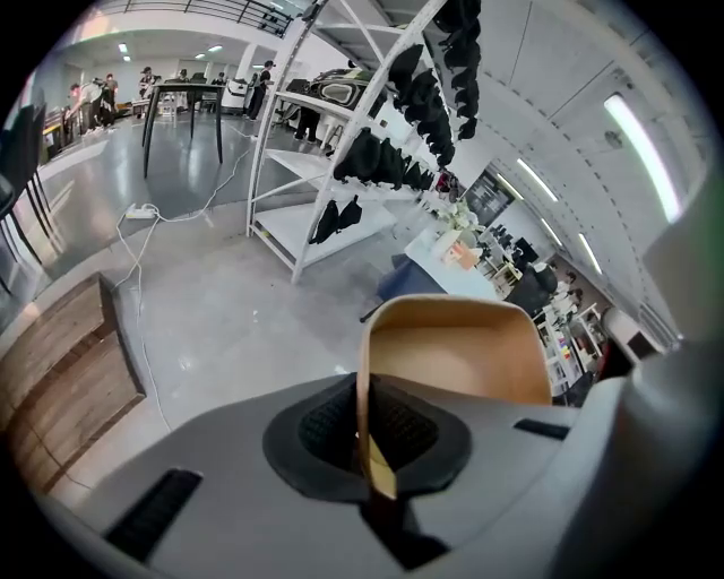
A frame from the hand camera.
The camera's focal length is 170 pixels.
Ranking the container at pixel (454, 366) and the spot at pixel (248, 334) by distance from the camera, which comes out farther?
Looks like the spot at pixel (248, 334).
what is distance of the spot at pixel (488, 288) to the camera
It's roughly 108.6 centimetres from the lens.
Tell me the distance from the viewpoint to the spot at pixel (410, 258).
The depth is 76.0 centimetres.
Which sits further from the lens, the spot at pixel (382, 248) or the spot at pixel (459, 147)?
Looks like the spot at pixel (459, 147).
